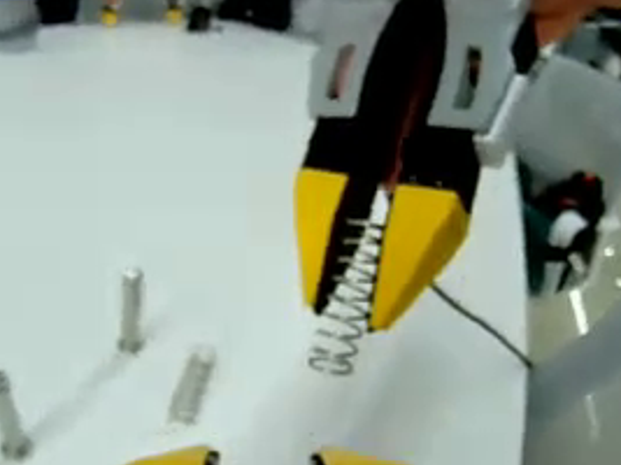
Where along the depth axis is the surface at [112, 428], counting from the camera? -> 236 millimetres
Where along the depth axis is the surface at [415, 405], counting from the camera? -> 313 millimetres
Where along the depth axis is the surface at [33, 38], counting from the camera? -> 843 millimetres
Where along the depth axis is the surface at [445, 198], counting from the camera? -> 148 millimetres
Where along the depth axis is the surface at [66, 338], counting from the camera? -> 280 millimetres
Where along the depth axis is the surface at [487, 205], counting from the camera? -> 677 millimetres
